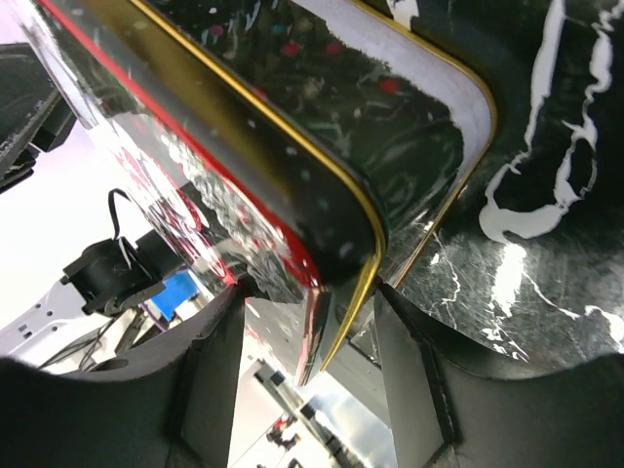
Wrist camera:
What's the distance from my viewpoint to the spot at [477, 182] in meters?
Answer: about 0.107 metres
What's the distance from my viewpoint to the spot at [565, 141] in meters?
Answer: about 0.082 metres
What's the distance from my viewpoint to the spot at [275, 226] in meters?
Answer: about 0.073 metres
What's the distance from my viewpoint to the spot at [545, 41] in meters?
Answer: about 0.073 metres
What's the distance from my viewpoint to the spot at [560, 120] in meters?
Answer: about 0.080 metres
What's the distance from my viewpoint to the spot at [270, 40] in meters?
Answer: about 0.088 metres
